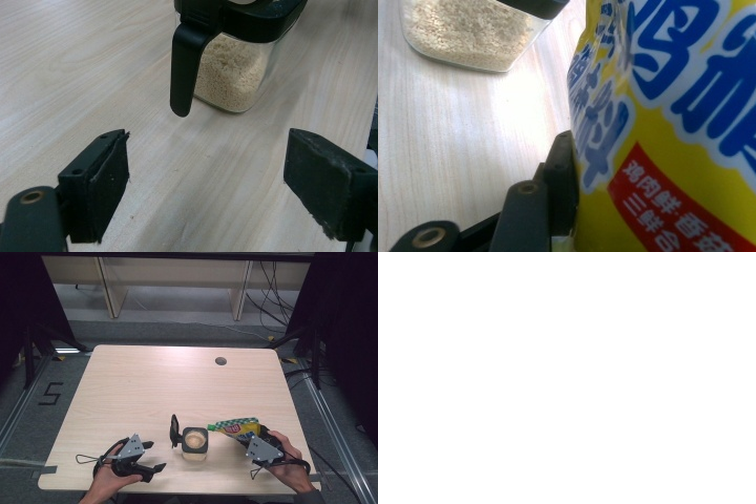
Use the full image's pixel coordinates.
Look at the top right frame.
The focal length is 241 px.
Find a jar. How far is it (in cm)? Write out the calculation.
Pixel: (470, 33)
Opposite edges: (405, 36), (537, 36)
Apparent size = 537 − 405 = 132 px
True size ≈ 7.9 cm
Distance from the camera = focal length × true size / apparent size = 241 × 7.9 / 132 = 14.4 cm
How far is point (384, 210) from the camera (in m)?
0.116
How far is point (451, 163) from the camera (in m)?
0.142
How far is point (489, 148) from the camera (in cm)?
16.1
